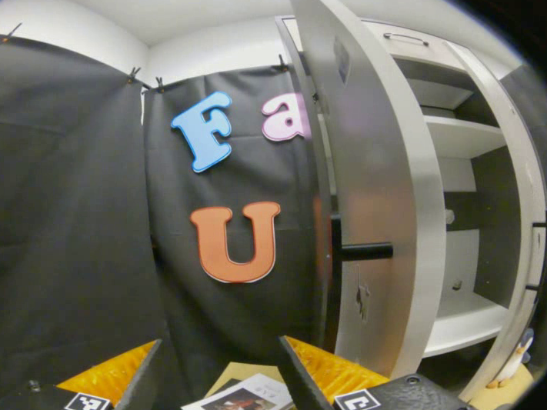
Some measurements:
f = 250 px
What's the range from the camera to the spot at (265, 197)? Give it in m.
That's 0.904 metres.
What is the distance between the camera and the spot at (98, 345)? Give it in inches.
I'd estimate 19.5 inches.
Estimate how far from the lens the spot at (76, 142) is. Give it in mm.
About 568 millimetres from the camera.
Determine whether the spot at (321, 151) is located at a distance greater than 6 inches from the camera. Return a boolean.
true
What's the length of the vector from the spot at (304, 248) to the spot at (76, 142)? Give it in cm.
89.1 centimetres or so.
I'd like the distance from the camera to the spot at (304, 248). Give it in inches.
Approximately 35.1 inches.
